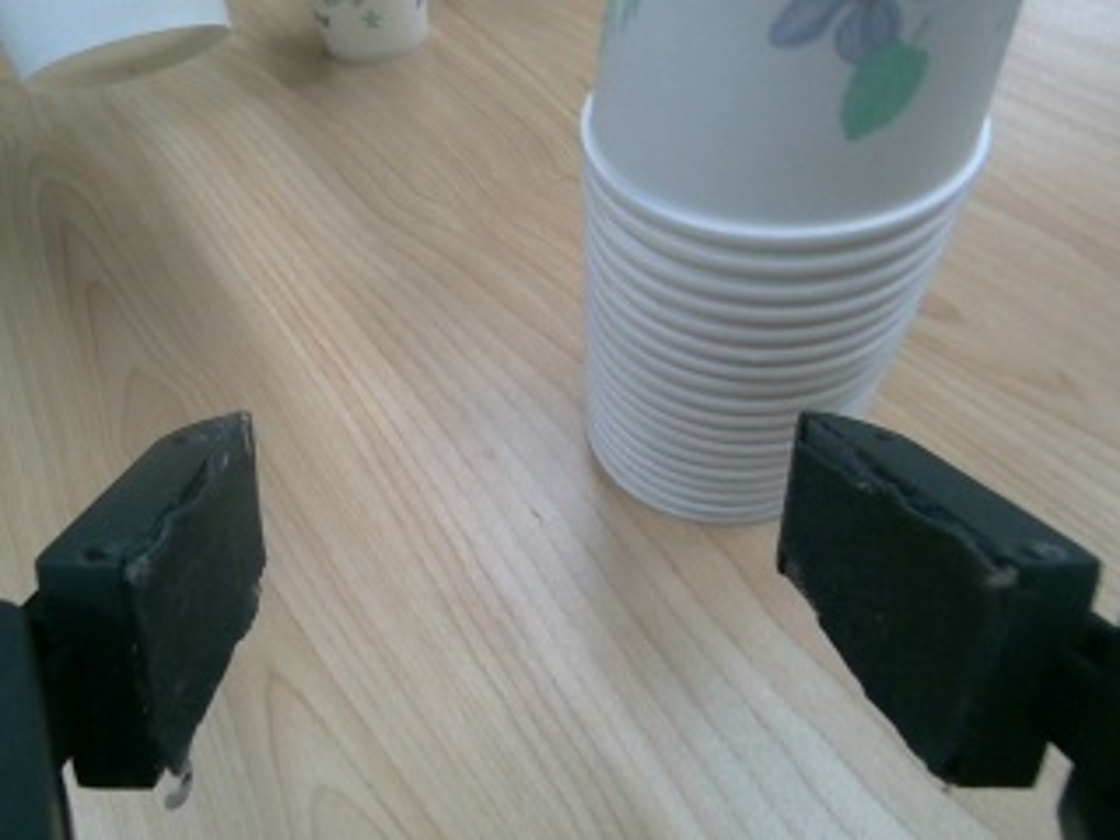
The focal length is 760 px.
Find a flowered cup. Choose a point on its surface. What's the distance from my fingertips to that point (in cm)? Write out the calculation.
Where the fingertips would meet: at (520, 463), depth ≈ 11.2 cm
Flowered cup: at (789, 113), depth ≈ 11.2 cm
Ahead = object depth − fingertip depth = 11.2 − 11.2 = 0.0 cm
Right of the fingertips ≈ 4.0 cm
Down from the fingertips ≈ -5.2 cm
Straight-line distance = √(ahead² + right² + down²) = √(0.0² + 4.0² + (-5.2)²) = 6.6 cm
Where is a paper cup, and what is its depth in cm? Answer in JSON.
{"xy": [78, 43], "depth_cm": 18.5}
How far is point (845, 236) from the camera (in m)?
0.125
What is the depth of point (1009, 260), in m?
0.240
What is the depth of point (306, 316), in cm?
27.0
